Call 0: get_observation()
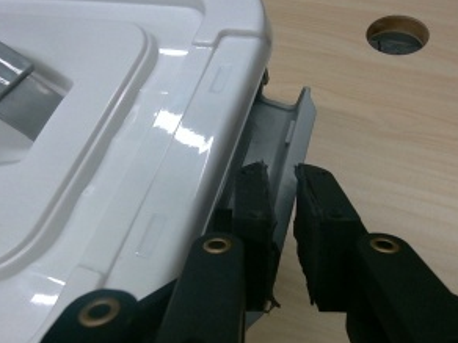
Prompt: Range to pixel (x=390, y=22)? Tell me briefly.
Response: Around 0.291 m.

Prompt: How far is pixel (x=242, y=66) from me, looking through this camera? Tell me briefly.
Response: The depth is 0.111 m.

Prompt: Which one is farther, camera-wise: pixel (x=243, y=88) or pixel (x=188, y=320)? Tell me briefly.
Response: The farther one is pixel (x=243, y=88).

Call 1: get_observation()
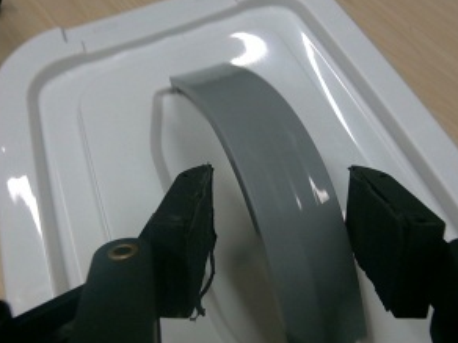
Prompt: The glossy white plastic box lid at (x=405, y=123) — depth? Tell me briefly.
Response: It's about 0.284 m away.

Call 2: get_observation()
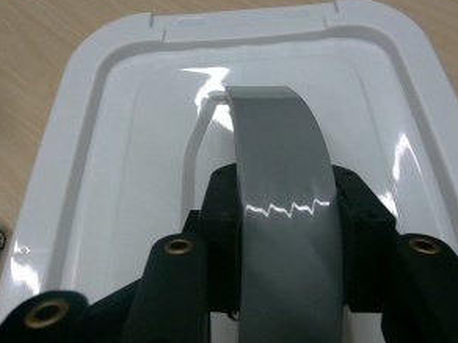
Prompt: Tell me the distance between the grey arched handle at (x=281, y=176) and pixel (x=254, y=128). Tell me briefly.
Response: My estimate is 0.022 m.

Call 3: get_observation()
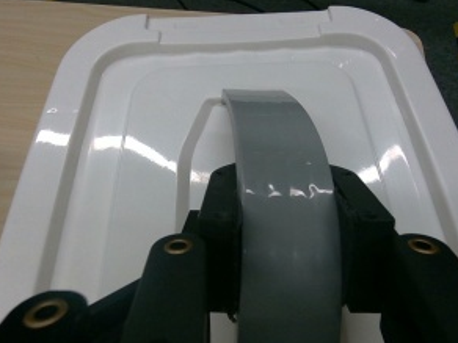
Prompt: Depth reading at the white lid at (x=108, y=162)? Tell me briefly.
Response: I'd say 0.186 m.

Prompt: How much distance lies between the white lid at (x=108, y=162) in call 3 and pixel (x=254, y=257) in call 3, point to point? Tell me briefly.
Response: Somewhere around 0.131 m.

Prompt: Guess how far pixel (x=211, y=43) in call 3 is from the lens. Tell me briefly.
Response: I'd estimate 0.213 m.

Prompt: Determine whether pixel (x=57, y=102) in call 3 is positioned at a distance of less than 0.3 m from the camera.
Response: yes

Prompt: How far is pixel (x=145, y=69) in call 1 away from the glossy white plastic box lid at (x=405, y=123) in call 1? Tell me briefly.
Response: Roughly 0.239 m.

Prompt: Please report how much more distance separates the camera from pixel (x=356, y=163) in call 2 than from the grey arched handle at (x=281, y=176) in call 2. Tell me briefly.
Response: By about 0.091 m.

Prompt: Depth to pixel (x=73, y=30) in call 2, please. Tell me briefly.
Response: Approximately 0.377 m.

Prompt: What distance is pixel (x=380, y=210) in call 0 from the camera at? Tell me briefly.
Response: 0.207 m.

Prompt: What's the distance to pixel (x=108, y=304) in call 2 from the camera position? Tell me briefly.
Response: 0.066 m.

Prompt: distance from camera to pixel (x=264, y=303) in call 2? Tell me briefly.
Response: Looks like 0.079 m.

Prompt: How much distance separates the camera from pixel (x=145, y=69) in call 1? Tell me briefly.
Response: Somewhere near 0.322 m.

